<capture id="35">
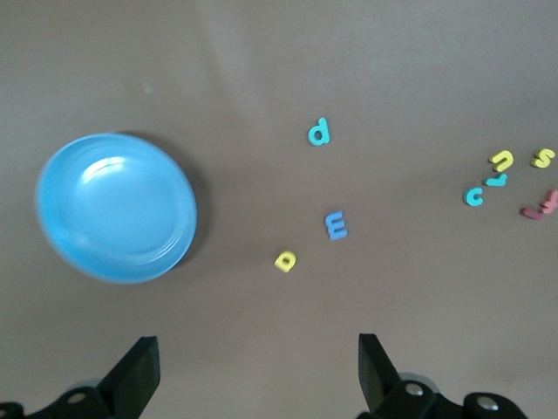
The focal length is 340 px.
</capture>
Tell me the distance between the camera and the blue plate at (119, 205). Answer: 44.8 cm
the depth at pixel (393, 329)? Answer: 52.0 cm
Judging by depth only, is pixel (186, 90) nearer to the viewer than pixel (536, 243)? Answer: yes
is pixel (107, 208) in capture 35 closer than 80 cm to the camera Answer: yes
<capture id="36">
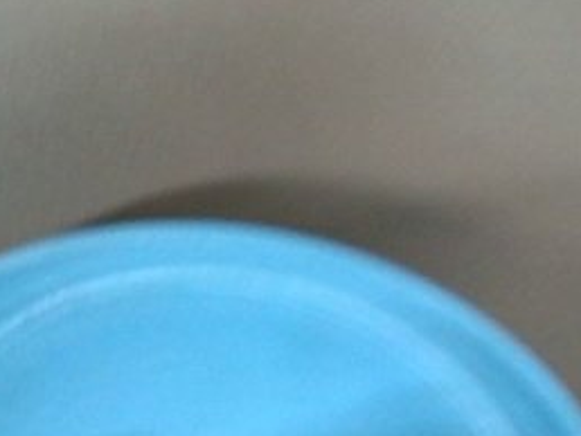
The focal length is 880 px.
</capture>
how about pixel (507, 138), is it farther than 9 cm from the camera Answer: yes
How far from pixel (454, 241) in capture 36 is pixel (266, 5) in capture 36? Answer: 6.4 cm
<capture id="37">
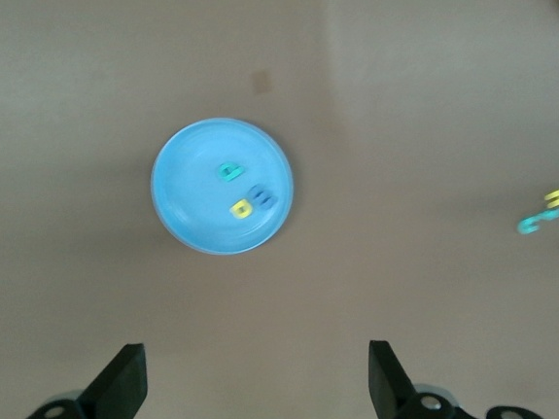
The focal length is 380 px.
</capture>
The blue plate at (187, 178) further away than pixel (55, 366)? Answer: no
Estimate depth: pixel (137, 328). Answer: 63.2 cm
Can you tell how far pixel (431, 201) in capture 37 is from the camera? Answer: 56.9 cm
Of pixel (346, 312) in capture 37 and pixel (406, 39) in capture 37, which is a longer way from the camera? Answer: pixel (346, 312) in capture 37
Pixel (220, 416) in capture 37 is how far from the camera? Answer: 68.1 cm
